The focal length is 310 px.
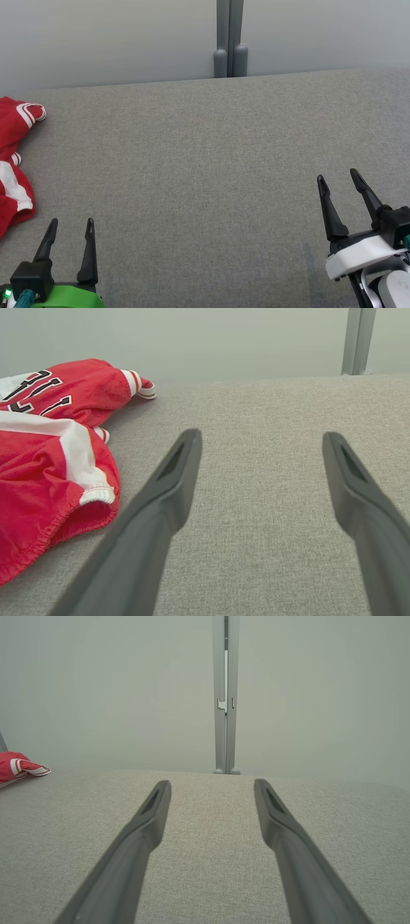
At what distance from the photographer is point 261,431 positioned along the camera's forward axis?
319 mm

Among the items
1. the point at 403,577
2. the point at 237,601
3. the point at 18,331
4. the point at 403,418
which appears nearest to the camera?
the point at 403,577

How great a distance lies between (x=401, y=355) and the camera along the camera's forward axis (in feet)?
2.172

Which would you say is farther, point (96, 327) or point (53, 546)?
point (96, 327)

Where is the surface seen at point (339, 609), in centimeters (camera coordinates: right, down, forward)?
(8.0, 8.9, 18.1)

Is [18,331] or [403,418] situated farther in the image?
[18,331]

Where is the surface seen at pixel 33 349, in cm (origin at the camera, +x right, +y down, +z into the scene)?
(-33.8, -22.5, 62.7)

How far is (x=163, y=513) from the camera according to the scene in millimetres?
82

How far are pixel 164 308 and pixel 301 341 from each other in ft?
1.002

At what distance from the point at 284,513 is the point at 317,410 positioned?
164 mm

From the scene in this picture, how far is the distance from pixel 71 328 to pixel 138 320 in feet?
0.421

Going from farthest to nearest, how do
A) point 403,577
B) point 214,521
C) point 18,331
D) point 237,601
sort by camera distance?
point 18,331
point 214,521
point 237,601
point 403,577

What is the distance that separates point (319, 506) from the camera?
235 millimetres

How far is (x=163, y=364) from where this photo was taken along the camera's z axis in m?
0.662

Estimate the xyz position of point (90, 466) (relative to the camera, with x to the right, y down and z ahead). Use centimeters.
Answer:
(-9.5, 0.3, 27.4)

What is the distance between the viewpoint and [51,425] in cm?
27.9

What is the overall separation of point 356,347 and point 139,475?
2.051 feet

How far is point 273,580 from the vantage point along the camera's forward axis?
0.200 meters

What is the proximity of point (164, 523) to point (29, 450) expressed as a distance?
0.233 meters

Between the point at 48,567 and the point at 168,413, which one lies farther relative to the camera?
the point at 168,413

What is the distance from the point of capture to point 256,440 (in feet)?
1.015

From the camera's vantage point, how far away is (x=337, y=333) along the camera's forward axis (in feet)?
2.088

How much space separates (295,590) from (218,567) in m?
0.052
